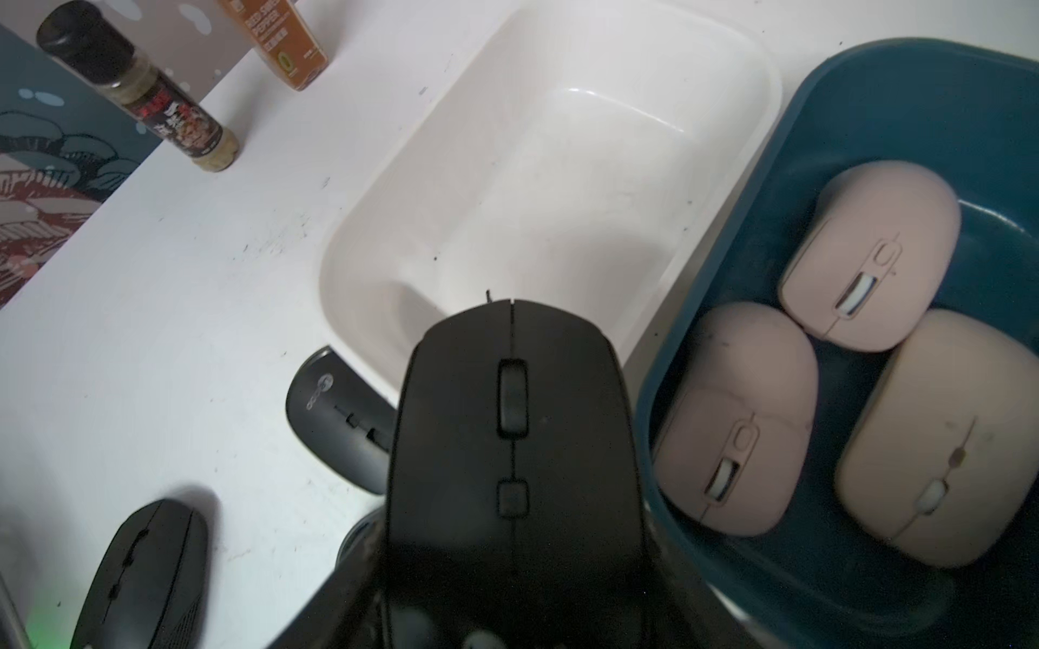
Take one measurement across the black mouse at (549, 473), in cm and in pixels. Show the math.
Real size ≈ 5.4 cm
Edges: (390, 475), (637, 473)
Apparent size = √((637 - 390)² + (475 - 473)²) = 247 px
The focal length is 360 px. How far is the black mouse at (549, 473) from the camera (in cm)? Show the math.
Depth = focal length × real size / apparent size = 360 × 5.4 / 247 = 7.9 cm
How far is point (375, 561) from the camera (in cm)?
7.5
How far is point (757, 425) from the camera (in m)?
0.16
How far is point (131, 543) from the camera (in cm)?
20.8
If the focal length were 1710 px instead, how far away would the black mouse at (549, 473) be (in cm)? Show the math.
Depth = focal length × real size / apparent size = 1710 × 5.4 / 247 = 37.4 cm
